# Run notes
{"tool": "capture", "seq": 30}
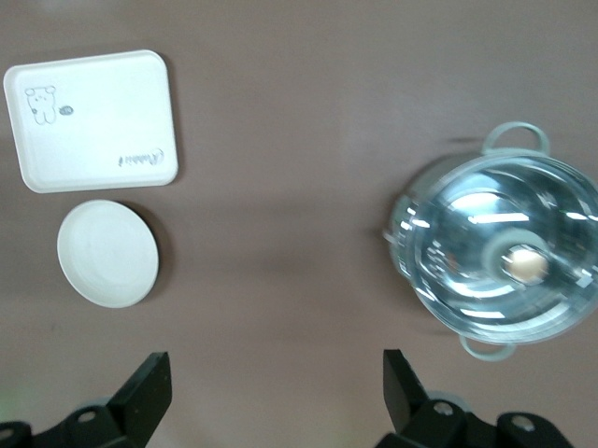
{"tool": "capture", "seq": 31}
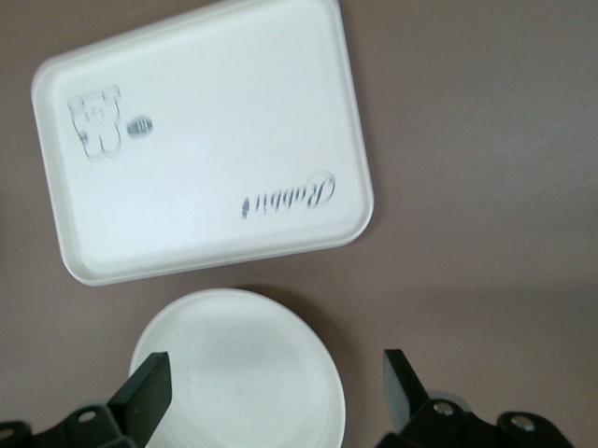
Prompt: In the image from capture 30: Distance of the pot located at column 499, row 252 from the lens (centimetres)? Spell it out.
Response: Forty centimetres.

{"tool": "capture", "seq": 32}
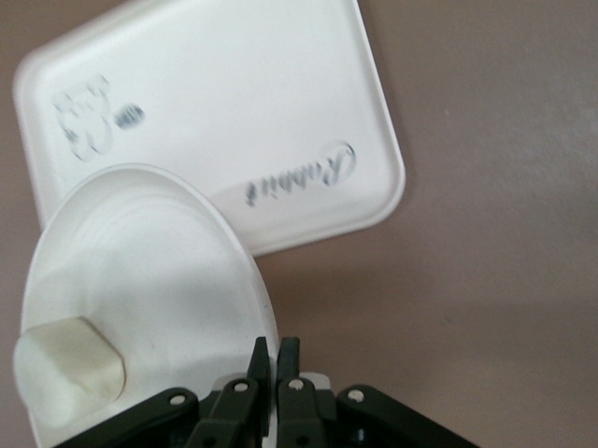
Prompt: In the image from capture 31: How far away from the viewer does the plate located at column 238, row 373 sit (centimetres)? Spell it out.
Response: Thirty-three centimetres.

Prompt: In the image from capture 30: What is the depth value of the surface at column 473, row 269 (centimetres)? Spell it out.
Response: Fifty-two centimetres.

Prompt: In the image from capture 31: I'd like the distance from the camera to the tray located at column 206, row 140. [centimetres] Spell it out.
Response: Thirty-three centimetres.

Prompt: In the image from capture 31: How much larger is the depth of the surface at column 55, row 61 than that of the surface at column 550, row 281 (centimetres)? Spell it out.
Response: Seven centimetres.

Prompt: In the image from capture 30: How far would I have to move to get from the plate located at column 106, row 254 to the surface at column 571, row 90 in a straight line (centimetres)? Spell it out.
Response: Eighty centimetres.

